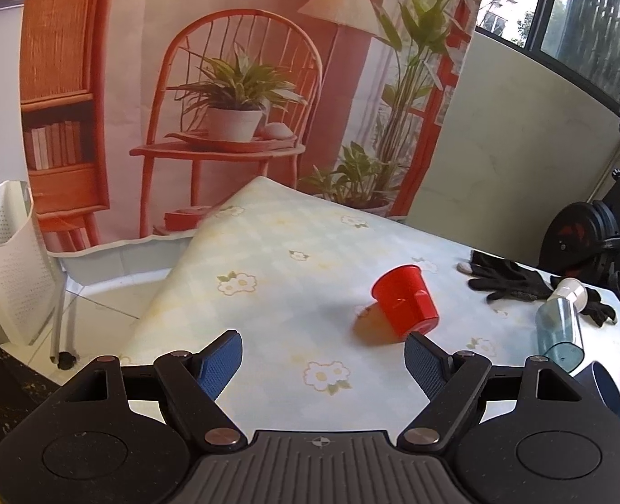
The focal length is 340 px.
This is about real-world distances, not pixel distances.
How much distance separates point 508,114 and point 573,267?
2.357ft

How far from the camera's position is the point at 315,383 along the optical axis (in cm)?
29.7

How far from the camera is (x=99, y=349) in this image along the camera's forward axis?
0.776 m

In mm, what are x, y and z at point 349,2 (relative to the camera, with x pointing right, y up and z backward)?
(91, 621, -674)

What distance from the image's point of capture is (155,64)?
0.597 metres

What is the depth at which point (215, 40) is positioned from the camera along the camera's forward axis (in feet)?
2.044

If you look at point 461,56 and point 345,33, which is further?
point 461,56

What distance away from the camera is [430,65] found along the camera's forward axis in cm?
88.9

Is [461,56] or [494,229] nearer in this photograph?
[461,56]

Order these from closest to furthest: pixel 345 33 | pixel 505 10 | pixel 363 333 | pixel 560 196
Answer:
1. pixel 363 333
2. pixel 345 33
3. pixel 505 10
4. pixel 560 196

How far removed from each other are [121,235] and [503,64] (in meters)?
1.512

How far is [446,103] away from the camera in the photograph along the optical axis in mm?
1006

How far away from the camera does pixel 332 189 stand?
1046 mm

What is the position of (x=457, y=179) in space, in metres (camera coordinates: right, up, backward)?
(0.661, 0.330, -1.400)

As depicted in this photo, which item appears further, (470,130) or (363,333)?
(470,130)

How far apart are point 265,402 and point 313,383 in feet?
0.165

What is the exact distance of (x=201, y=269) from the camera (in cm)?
38.6

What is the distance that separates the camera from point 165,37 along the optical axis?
56.8 cm

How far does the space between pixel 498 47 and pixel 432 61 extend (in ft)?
1.584

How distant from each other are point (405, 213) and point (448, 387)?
1228 mm

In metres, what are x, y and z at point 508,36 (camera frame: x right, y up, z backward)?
(0.901, 1.002, -1.122)

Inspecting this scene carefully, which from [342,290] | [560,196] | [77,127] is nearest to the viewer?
[342,290]

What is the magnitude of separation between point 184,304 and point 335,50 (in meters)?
0.728
